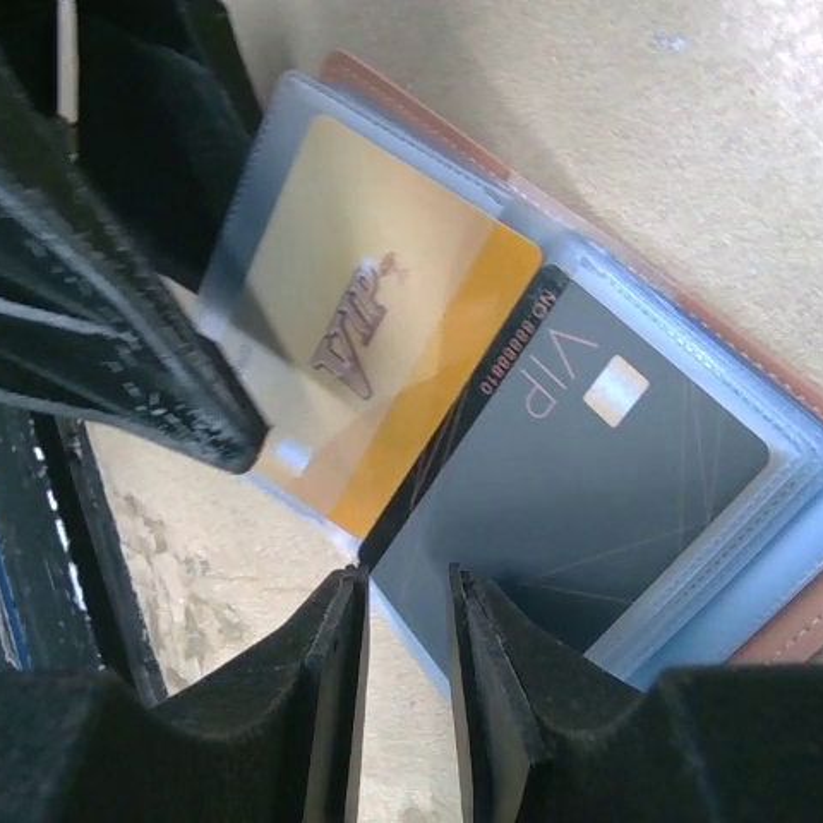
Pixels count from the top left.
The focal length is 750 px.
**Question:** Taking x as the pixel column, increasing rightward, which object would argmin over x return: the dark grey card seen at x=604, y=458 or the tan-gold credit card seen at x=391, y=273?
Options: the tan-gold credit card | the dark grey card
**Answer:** the tan-gold credit card

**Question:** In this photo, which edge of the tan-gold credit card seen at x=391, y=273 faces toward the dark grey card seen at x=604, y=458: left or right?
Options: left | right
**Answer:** right

